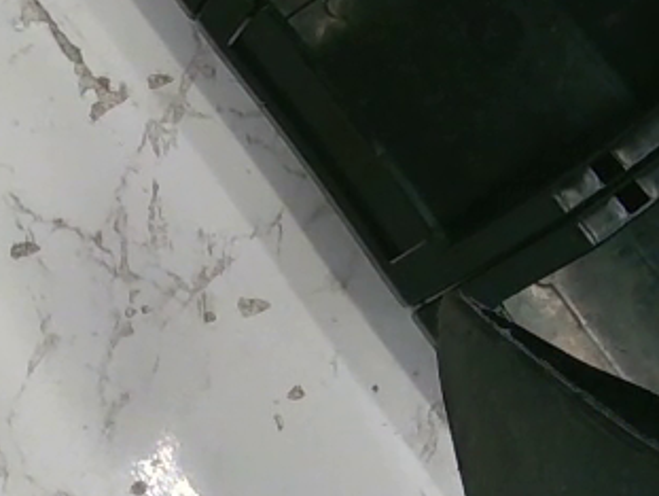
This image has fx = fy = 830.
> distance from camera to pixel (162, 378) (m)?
Looks like 0.290 metres.
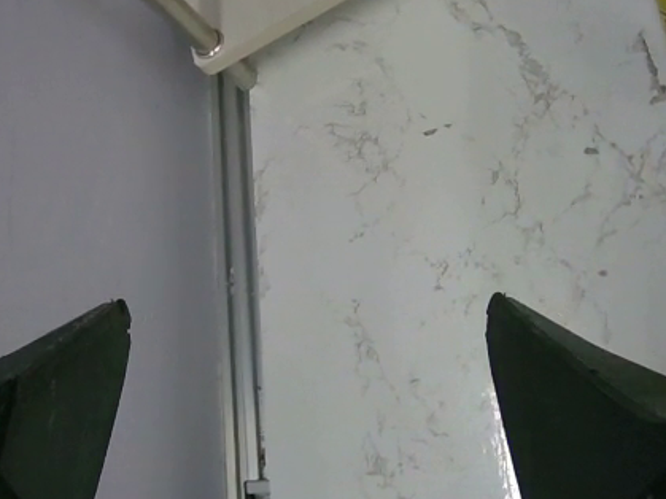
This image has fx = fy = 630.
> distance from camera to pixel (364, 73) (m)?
Looks like 0.565 metres.
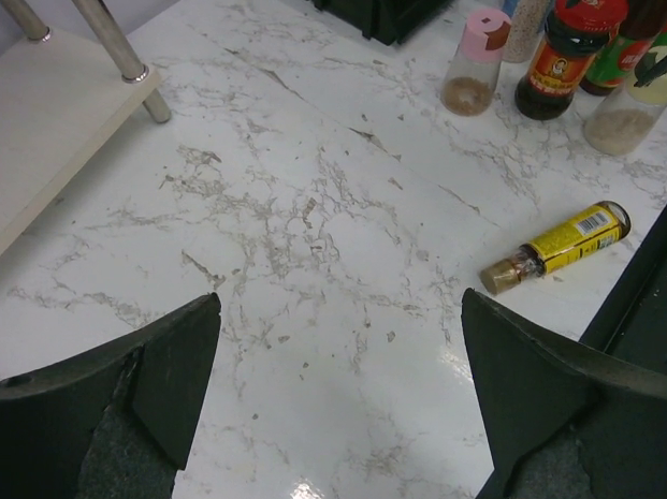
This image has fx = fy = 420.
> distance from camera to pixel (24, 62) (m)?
Looks like 0.502 metres.
